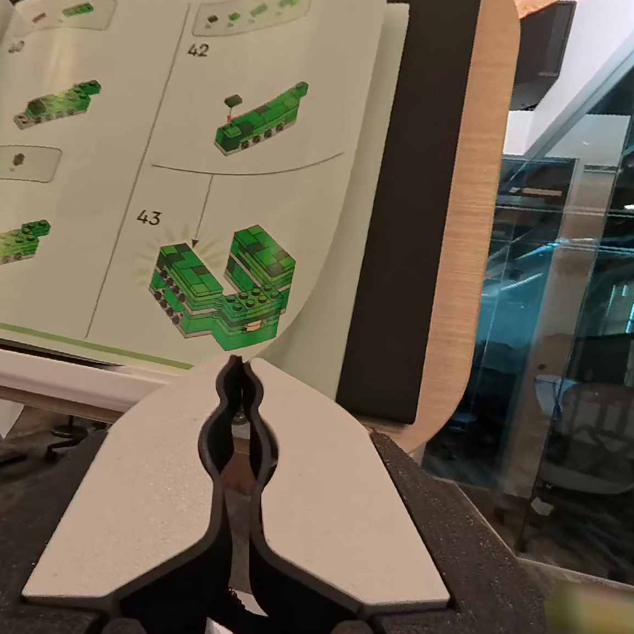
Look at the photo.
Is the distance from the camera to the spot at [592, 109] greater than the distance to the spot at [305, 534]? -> Yep.
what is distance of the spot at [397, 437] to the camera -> 15.7 centimetres.
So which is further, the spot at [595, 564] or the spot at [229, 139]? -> The spot at [595, 564].
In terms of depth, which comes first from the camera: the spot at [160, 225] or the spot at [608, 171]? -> The spot at [160, 225].
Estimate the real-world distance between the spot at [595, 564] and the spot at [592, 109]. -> 263.0 centimetres.
